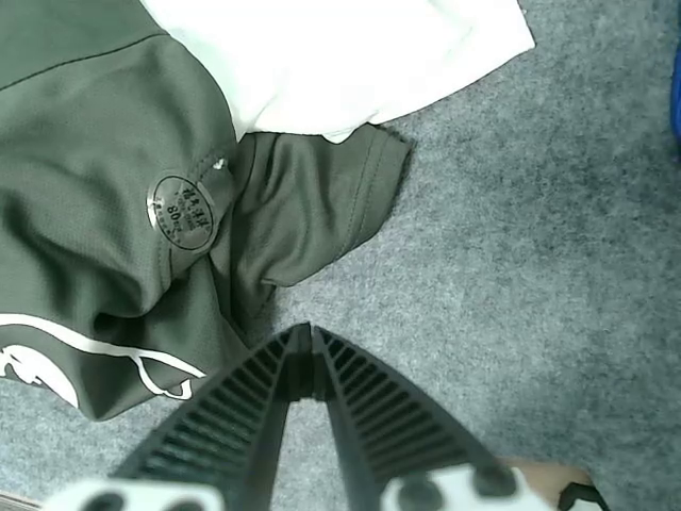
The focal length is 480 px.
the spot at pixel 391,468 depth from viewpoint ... 0.081 meters
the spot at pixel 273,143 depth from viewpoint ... 0.224 meters
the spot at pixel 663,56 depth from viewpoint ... 0.211 meters
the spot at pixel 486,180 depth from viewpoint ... 0.229 meters
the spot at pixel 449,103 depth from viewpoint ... 0.229 meters
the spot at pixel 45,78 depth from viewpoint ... 0.188 meters
